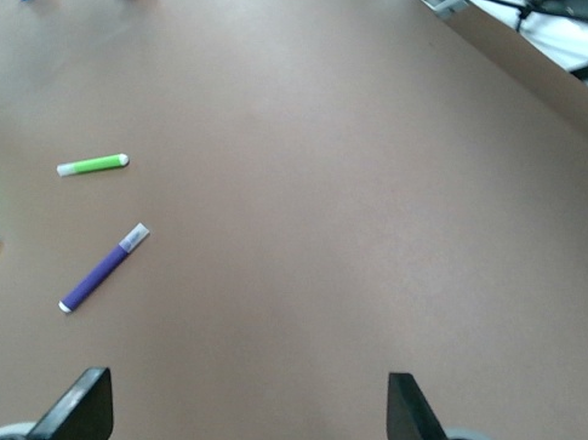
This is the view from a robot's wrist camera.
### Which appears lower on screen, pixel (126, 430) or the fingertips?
Pixel (126, 430).

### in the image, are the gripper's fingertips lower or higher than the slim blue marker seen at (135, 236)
Lower.

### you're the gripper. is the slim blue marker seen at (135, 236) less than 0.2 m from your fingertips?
No.

